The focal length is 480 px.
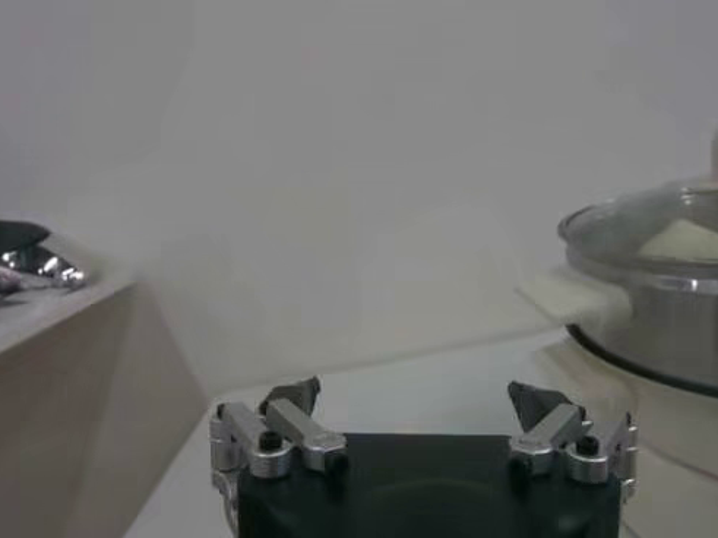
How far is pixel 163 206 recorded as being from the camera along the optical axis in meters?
0.686

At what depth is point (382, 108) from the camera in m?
0.641

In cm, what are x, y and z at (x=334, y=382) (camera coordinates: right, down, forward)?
(-3.3, 15.9, 68.0)

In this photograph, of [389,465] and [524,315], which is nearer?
[389,465]

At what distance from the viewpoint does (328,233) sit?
682 mm

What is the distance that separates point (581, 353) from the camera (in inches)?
12.93

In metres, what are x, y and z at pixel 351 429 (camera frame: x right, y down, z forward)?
(-0.007, 0.185, 0.557)

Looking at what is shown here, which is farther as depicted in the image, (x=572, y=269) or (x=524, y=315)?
(x=524, y=315)

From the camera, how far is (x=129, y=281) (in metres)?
0.691

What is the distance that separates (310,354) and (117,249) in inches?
12.19

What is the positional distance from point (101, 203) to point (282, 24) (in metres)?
0.347

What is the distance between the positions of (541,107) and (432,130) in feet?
0.496

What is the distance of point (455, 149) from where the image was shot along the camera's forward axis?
2.128ft

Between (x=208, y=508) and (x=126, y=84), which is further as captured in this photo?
(x=126, y=84)

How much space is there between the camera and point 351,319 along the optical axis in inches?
27.83

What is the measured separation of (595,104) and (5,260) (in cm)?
79.0

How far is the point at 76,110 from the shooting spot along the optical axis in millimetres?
662
